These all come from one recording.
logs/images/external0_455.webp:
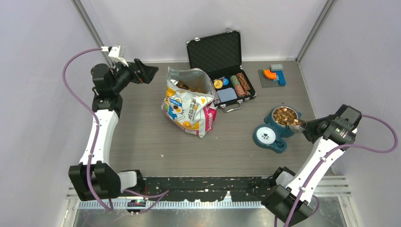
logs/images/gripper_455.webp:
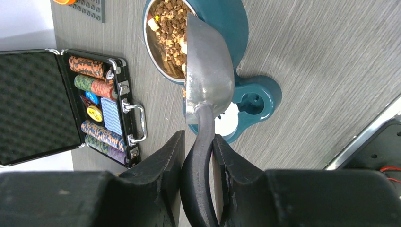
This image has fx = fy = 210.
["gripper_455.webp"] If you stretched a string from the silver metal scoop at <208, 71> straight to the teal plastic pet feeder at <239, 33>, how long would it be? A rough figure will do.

0.16 m.

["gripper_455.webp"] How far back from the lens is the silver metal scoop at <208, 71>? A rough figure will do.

0.15 m.

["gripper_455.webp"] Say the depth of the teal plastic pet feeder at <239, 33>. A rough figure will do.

0.28 m.

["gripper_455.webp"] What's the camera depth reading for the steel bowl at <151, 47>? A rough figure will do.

0.32 m.

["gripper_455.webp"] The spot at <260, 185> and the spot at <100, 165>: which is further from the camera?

The spot at <100, 165>.

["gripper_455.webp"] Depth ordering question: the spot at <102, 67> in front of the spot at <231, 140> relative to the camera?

No.

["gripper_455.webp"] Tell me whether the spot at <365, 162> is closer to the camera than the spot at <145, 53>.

Yes.

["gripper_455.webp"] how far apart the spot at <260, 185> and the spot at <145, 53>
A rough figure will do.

0.41 m.

